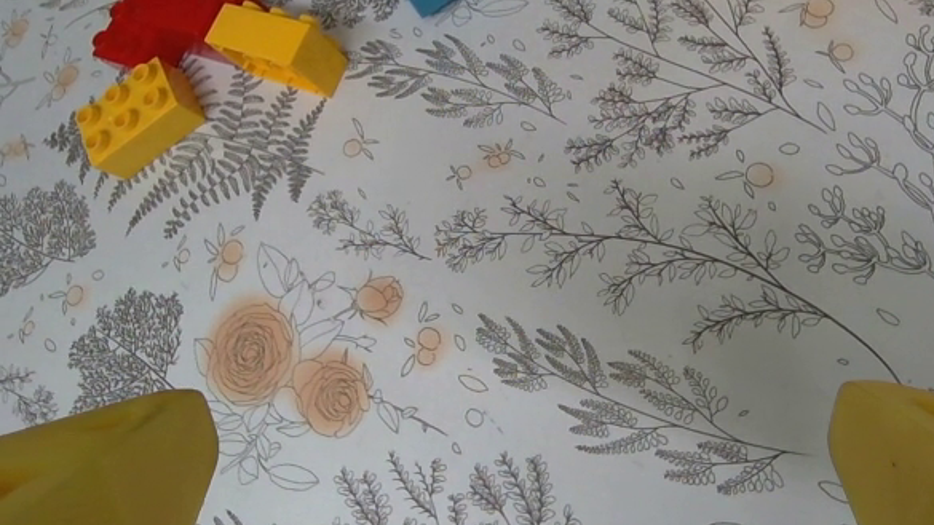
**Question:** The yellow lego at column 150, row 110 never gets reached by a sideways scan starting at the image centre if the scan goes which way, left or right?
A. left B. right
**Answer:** B

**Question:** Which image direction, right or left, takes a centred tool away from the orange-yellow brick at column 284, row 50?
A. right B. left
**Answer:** A

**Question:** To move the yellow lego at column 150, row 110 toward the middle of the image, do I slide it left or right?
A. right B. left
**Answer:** A

